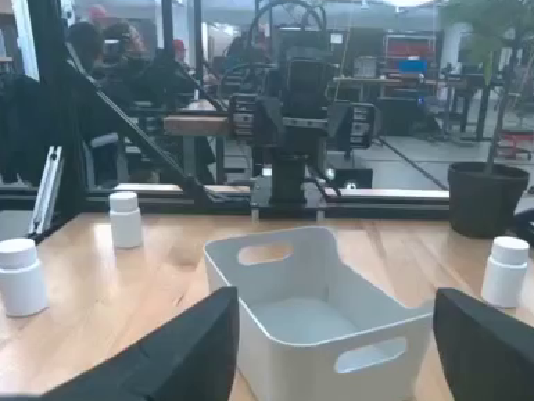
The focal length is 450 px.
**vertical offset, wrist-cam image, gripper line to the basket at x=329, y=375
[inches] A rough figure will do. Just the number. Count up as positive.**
-5

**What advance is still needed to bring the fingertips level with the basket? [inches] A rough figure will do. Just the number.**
6

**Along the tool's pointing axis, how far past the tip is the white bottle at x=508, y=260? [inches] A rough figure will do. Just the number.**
14

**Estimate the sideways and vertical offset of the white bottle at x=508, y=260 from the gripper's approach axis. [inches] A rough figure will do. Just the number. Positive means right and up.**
[9, -5]

